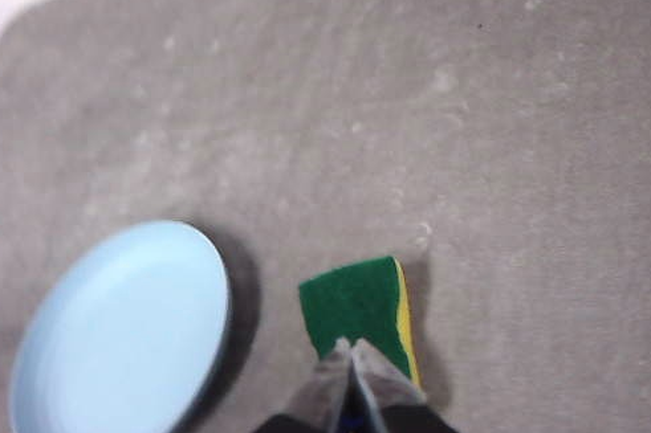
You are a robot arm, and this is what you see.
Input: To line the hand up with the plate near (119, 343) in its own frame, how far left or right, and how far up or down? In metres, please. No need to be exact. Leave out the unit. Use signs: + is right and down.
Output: -0.18, 0.17
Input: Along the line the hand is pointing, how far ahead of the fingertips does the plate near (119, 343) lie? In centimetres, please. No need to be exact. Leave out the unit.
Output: 30
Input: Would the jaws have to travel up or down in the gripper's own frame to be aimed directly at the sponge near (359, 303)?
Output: down
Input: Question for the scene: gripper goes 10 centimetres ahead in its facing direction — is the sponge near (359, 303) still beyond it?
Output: yes
